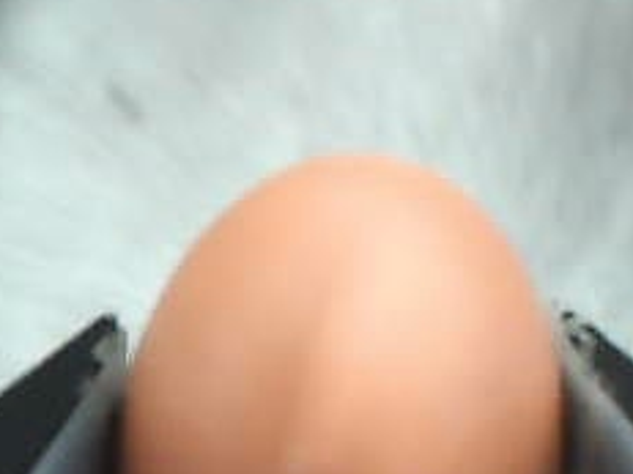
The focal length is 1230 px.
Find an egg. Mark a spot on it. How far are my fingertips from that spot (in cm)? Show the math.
Where the fingertips would meet: at (352, 346), depth ~ 13.4 cm
Egg: at (341, 426), depth ~ 10.2 cm
Ahead = object depth - fingertip depth = 10.2 - 13.4 = -3.2 cm
Right of the fingertips ~ -0.1 cm
Down from the fingertips ~ 0.0 cm
Distance = sqrt(ahead**2 + right**2 + down**2) = sqrt((-3.2)**2 + (-0.1)**2 + 0.0**2) = 3.2 cm
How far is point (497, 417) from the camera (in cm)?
10.8
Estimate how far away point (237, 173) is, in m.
0.22
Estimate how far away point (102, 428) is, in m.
0.11
